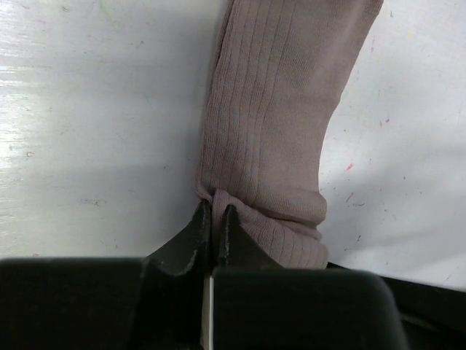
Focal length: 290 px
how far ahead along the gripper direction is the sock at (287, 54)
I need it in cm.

5.4 cm

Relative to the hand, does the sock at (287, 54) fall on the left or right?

right

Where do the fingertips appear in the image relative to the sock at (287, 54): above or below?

below

